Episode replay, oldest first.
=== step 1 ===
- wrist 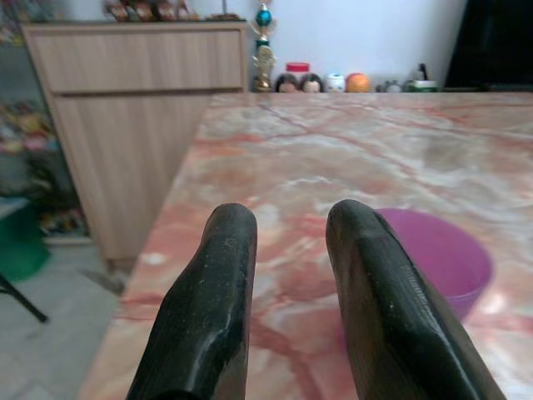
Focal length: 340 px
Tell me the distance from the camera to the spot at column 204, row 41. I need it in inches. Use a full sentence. The spot at column 204, row 41 is at a depth of 36.1 inches.
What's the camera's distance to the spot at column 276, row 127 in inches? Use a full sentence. The spot at column 276, row 127 sits 24.7 inches from the camera.
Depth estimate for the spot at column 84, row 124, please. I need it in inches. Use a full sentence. Seen from the camera, the spot at column 84, row 124 lies at a depth of 40.2 inches.
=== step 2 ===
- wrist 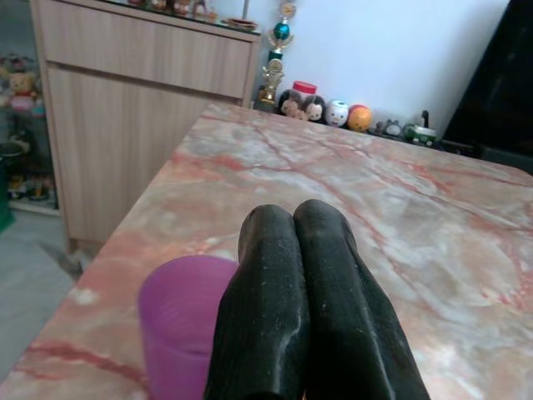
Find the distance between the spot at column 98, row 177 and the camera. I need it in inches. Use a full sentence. Looking through the camera, the spot at column 98, row 177 is about 43.5 inches away.
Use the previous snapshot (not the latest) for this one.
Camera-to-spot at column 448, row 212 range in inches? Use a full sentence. Along the camera's viewing axis, the spot at column 448, row 212 is 14.3 inches out.
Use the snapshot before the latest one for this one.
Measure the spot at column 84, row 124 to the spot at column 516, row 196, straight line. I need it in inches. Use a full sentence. The direct distance between the spot at column 84, row 124 and the spot at column 516, row 196 works out to 42.7 inches.
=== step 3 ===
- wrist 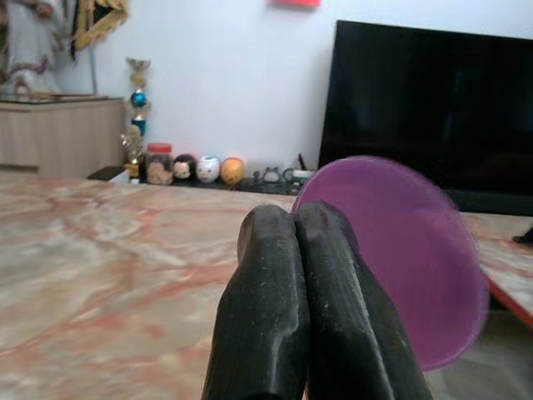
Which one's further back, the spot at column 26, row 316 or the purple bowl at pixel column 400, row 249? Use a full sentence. Given the spot at column 26, row 316 and the purple bowl at pixel column 400, row 249, the farther one from the lens is the spot at column 26, row 316.
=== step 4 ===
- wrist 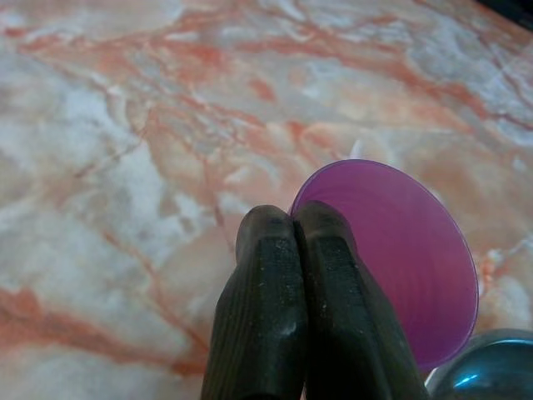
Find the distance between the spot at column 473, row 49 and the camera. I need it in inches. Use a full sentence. The distance from the camera to the spot at column 473, row 49 is 19.1 inches.
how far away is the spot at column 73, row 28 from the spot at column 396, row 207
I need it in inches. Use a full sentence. The actual distance between the spot at column 396, row 207 and the spot at column 73, row 28 is close to 10.4 inches.
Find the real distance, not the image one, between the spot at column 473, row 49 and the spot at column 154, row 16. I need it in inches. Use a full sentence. distance from the spot at column 473, row 49 to the spot at column 154, row 16 is roughly 17.6 inches
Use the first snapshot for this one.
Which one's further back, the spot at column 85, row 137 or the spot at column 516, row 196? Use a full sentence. Of the spot at column 85, row 137 and the spot at column 516, row 196, the camera is farther from the spot at column 85, row 137.
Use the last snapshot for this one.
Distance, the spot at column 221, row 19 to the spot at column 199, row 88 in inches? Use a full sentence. Between the spot at column 221, row 19 and the spot at column 199, row 88, the distance is 4.3 inches.
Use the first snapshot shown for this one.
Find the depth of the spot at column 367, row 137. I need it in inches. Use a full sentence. From the lens, the spot at column 367, row 137 is about 22.8 inches away.
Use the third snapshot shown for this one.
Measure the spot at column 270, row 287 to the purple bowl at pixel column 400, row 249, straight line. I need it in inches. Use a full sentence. The estimated distance from the purple bowl at pixel column 400, row 249 to the spot at column 270, row 287 is 3.7 inches.
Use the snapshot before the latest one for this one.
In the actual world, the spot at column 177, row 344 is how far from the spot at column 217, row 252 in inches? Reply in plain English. Straight-line distance, the spot at column 177, row 344 to the spot at column 217, row 252: 8.2 inches.
